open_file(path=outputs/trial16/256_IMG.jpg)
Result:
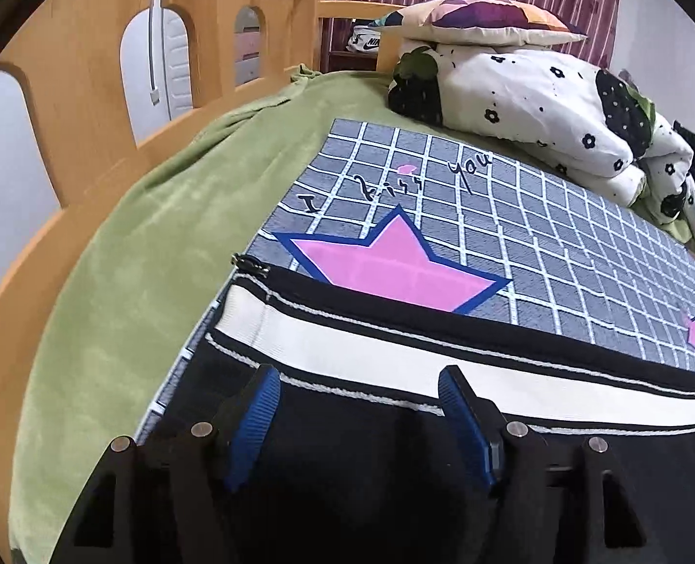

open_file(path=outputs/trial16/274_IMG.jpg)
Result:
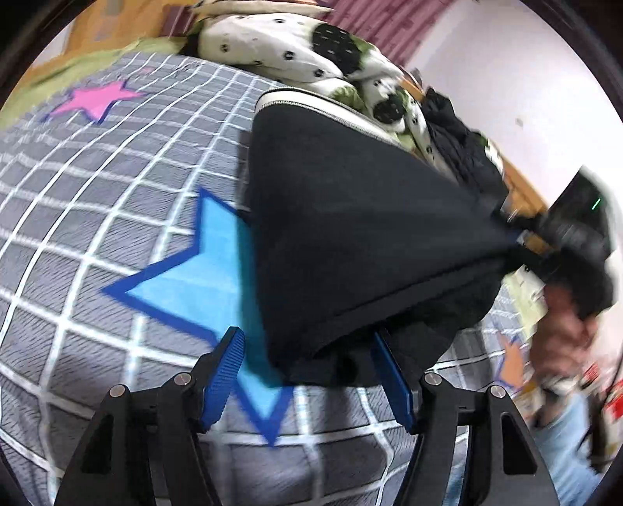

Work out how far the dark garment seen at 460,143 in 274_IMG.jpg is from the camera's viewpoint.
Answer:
Seen from the camera, the dark garment seen at 460,143 in 274_IMG.jpg lies at a depth of 70.4 centimeters.
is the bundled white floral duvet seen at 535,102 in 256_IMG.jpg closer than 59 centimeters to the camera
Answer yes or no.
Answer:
yes
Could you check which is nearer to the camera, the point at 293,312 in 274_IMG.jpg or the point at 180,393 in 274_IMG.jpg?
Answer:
Of the point at 293,312 in 274_IMG.jpg and the point at 180,393 in 274_IMG.jpg, the one in front from the camera's view is the point at 180,393 in 274_IMG.jpg.
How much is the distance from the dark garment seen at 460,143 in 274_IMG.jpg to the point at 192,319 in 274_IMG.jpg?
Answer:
Measured point to point, the dark garment seen at 460,143 in 274_IMG.jpg and the point at 192,319 in 274_IMG.jpg are 102.9 centimeters apart.
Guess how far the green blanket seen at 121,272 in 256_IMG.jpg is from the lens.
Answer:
The green blanket seen at 121,272 in 256_IMG.jpg is at a depth of 18.8 centimeters.
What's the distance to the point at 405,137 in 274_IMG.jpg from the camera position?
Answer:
The point at 405,137 in 274_IMG.jpg appears at a camera distance of 69.5 centimeters.
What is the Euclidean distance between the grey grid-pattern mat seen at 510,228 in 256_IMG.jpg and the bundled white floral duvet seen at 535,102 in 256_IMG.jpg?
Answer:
Taking depth into account, the grey grid-pattern mat seen at 510,228 in 256_IMG.jpg and the bundled white floral duvet seen at 535,102 in 256_IMG.jpg are 24.5 centimeters apart.
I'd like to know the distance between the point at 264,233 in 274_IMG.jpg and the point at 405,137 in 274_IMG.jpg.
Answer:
distance from the point at 264,233 in 274_IMG.jpg to the point at 405,137 in 274_IMG.jpg is roughly 80.8 centimeters
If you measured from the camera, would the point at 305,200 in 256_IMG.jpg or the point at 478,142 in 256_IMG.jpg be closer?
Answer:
In the depth comparison of the point at 305,200 in 256_IMG.jpg and the point at 478,142 in 256_IMG.jpg, the closer one is the point at 305,200 in 256_IMG.jpg.
